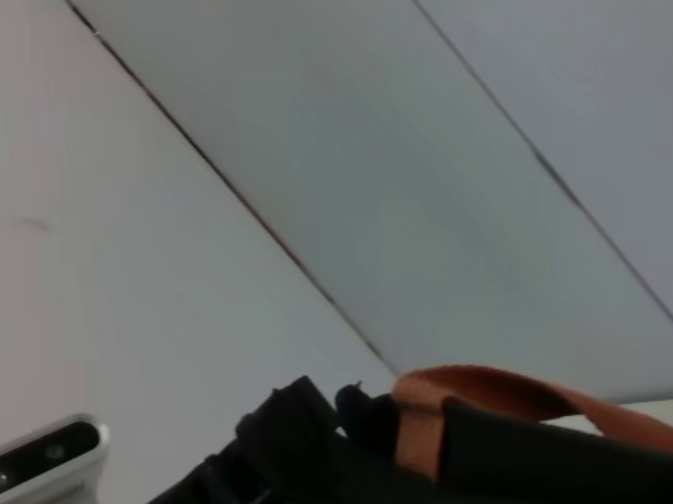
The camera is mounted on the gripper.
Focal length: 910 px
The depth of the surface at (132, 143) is 94.0 centimetres.
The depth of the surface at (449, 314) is 82.2 centimetres.
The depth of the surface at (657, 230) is 57.4 centimetres.
